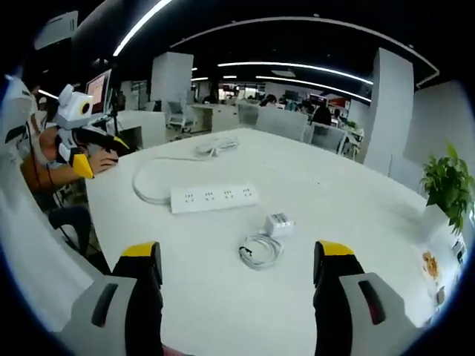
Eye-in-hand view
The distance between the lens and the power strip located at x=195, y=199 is 327 millimeters.
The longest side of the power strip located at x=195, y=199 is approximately 198 millimeters.
